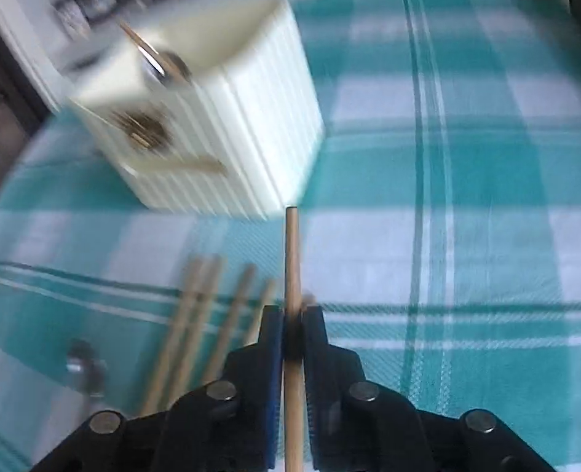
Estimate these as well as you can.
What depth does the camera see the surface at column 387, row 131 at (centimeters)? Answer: 31.3 cm
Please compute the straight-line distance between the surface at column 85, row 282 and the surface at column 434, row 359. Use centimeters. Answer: 28.7 cm
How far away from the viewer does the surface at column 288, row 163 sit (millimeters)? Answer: 272 mm
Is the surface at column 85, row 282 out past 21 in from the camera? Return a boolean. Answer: False
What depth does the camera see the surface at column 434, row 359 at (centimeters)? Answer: 19.6 cm
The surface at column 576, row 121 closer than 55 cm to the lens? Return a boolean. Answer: True
